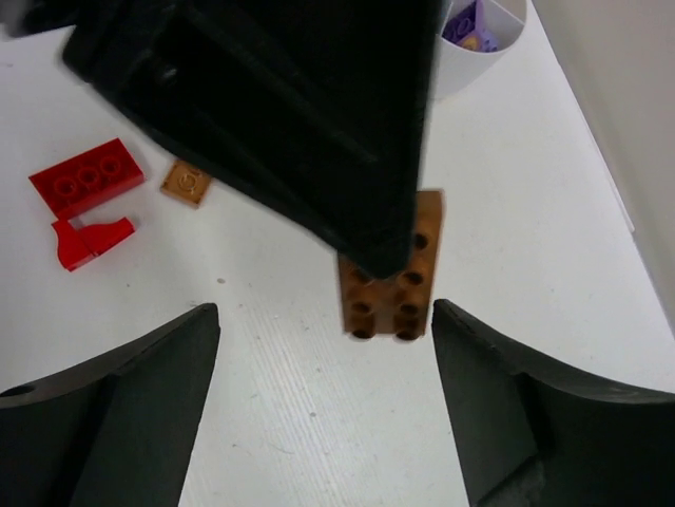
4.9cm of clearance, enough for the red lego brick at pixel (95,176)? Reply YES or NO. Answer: YES
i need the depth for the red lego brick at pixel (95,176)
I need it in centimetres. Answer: 29.1
